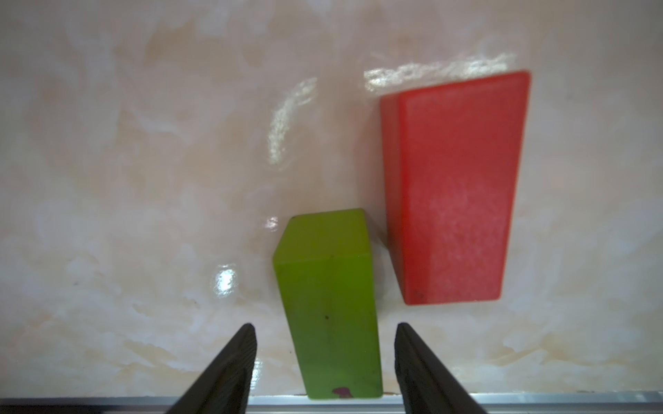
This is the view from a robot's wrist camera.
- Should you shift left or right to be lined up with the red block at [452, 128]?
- Right
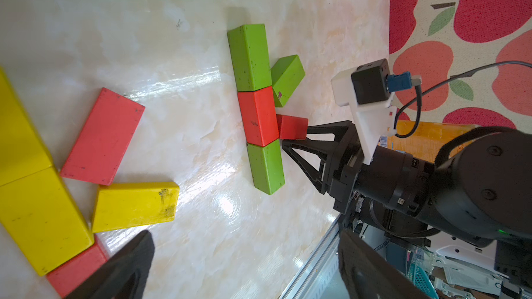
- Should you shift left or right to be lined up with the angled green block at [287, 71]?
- Right
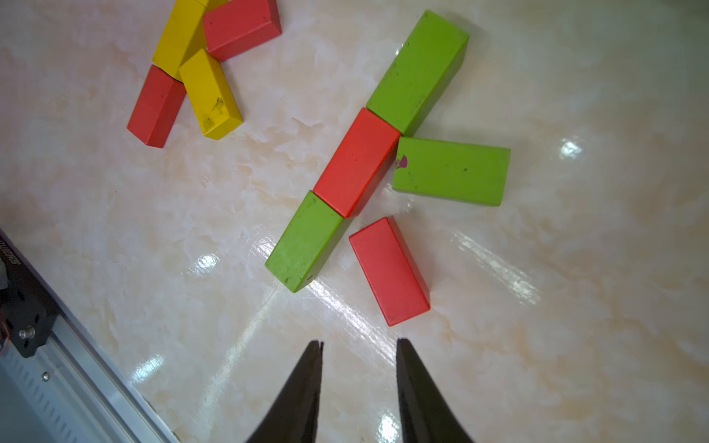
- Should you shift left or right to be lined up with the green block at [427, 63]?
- Right
